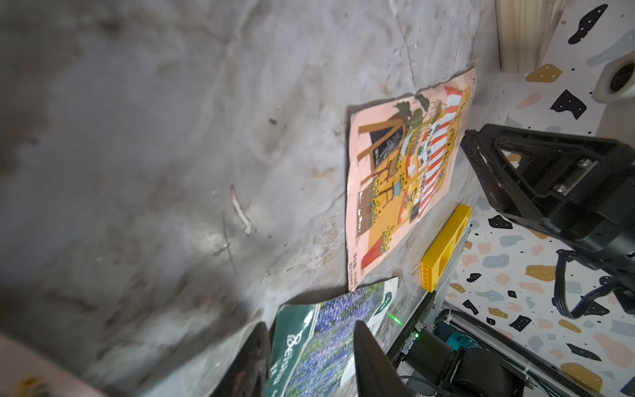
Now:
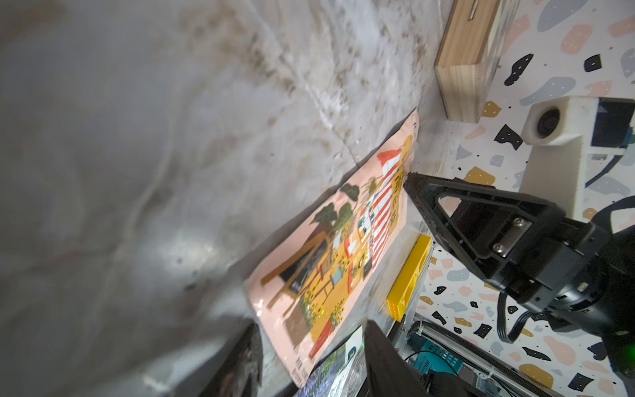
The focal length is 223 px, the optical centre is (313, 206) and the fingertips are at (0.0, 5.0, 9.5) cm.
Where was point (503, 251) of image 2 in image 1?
[564, 190]
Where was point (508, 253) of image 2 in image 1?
[569, 191]
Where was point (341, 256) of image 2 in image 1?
[402, 170]
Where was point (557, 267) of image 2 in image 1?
[623, 200]
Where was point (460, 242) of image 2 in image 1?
[517, 183]
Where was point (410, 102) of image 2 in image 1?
[468, 26]
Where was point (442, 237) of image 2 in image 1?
[498, 181]
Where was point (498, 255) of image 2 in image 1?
[559, 194]
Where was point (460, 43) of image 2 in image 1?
out of view
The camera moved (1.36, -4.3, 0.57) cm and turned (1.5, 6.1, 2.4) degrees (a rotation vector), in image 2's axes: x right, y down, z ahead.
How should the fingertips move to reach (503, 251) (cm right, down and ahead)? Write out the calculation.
Same point in image 1: (564, 190)
Lens distortion: small
Corrected for the turn = (564, 190) rotated by (-1.5, -6.1, -2.4) degrees = (515, 188)
Shift in y = 188 - 251 = -63 px
Pixels from centre = 188 - 206 = -18 px
Depth = (focal length * move down - pixels from centre * move ahead) / shift = (223 * (-4.3) - (-18) * 0.57) / (-63) = (-958.9 - (-10.26)) / (-63) = -948.64 / (-63) = 15.1 cm
Right of the camera ~ 12.9 cm
Down from the camera ~ 2.8 cm
From the fingertips = (right, down, depth) - fingertips = (12.9, 2.8, 15.1) - (0.0, 5.0, 9.5) = (12.9, -2.2, 5.6) cm
Between the fingers? no
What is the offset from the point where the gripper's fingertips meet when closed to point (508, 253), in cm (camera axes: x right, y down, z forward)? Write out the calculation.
Same point in image 1: (569, 191)
Lens distortion: small
Corrected for the turn = (569, 191) rotated by (-1.5, -6.1, -2.4) degrees = (519, 189)
Shift in y = 189 - 253 = -64 px
Pixels from centre = 189 - 206 = -17 px
Depth = (focal length * move down - pixels from centre * move ahead) / shift = (223 * (-4.3) - (-17) * 0.57) / (-64) = (-958.9 - (-9.69)) / (-64) = -949.21 / (-64) = 14.8 cm
Right of the camera ~ 13.0 cm
Down from the camera ~ 2.9 cm
From the fingertips = (right, down, depth) - fingertips = (13.0, 2.9, 14.8) - (0.0, 5.0, 9.5) = (13.0, -2.1, 5.3) cm
Between the fingers? no
